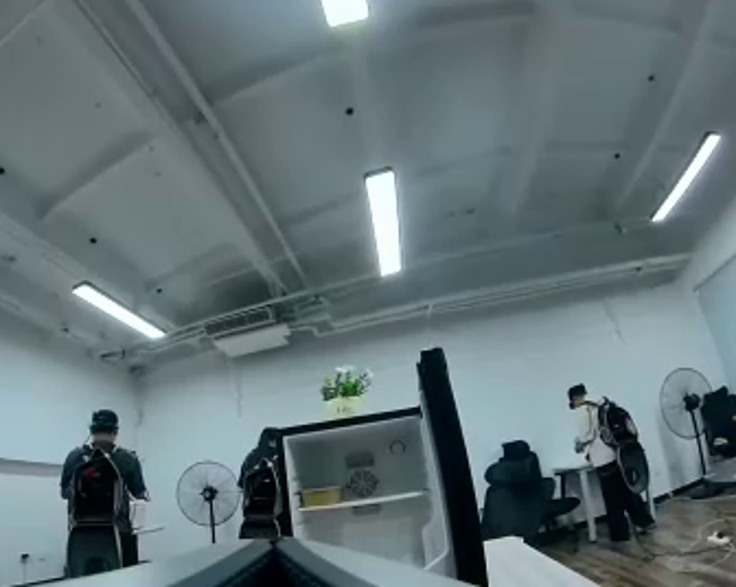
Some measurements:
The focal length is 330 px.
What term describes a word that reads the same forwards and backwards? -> A palindrome
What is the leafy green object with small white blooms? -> It is a potted plant with flowers.
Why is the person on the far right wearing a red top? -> The person on the far right is wearing a white or pale top, not a red one.
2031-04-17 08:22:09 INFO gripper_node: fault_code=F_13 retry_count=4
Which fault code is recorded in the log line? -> The recorded fault code is F_13.
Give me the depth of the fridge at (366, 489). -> roughly 0.89 m
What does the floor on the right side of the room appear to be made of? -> The floor appears to be made of wood or wood-look planks.
